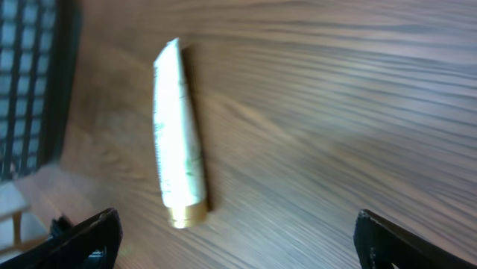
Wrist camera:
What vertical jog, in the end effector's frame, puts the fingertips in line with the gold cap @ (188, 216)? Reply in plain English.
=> The TCP, moving up or down in the gripper frame to center on the gold cap @ (188, 216), needs to go 13.2 centimetres down.
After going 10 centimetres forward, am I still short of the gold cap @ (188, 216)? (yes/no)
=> yes
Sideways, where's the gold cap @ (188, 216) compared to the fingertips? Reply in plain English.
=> With respect to the gripper tips, the lateral displacement of the gold cap @ (188, 216) is 5.7 centimetres left.
